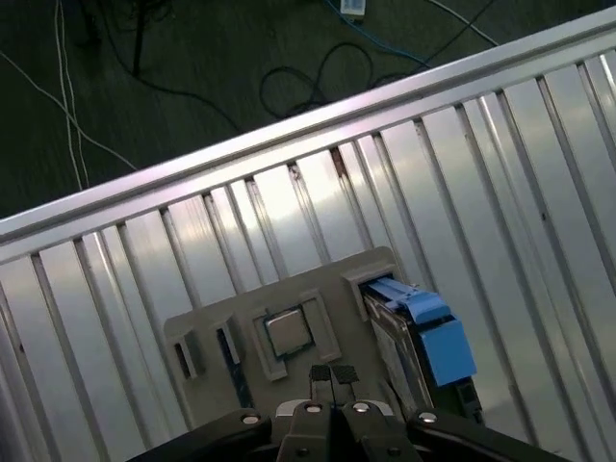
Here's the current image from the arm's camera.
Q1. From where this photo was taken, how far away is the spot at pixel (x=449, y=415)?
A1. 0.110 meters

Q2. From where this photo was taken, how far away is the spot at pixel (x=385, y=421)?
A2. 0.108 meters

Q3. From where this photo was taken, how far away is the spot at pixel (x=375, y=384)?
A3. 0.324 meters

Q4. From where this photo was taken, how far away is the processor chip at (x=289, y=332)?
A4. 0.317 meters

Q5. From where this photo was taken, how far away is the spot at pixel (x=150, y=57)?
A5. 1.185 meters

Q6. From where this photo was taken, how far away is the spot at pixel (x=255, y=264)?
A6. 0.338 meters

